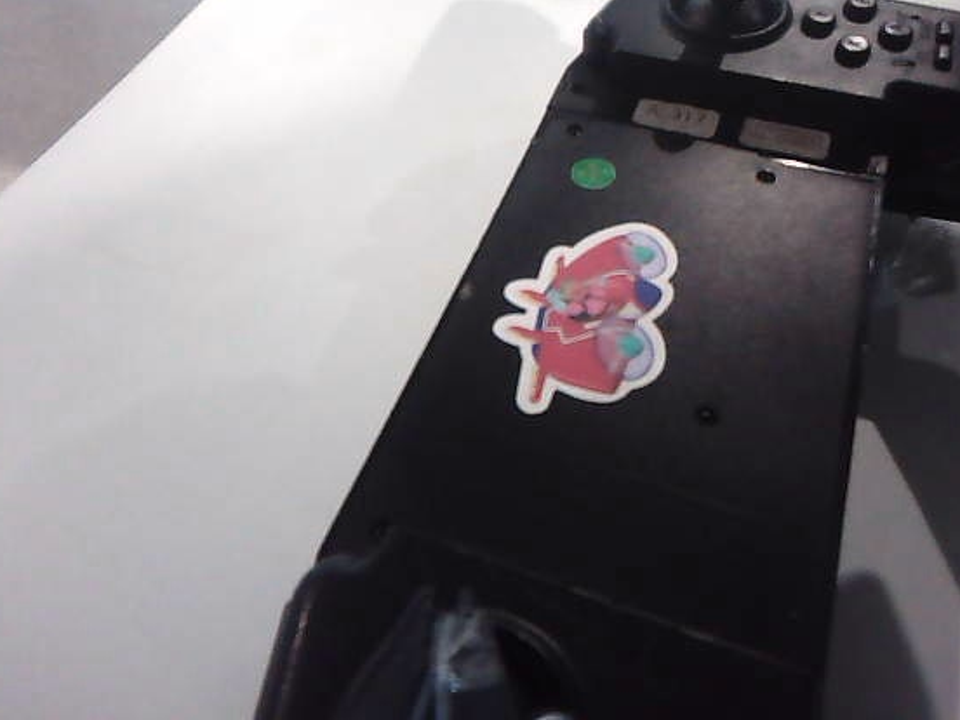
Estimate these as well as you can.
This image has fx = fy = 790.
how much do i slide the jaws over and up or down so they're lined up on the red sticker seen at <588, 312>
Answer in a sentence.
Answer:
In the plane at right angles to the fingers, the tool must move to align with the red sticker seen at <588, 312> by 2 cm to the right and 0 cm up.
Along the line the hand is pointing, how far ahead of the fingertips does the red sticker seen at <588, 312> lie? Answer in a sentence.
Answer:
In the pointing direction, the distance still to close between the jaws and the red sticker seen at <588, 312> is 7 cm.
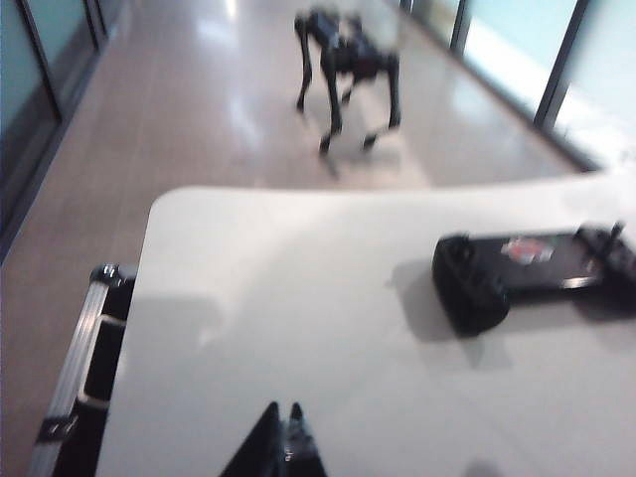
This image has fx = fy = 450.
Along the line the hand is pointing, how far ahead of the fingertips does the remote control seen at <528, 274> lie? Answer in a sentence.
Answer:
In the pointing direction, the distance still to close between the jaws and the remote control seen at <528, 274> is 31 cm.
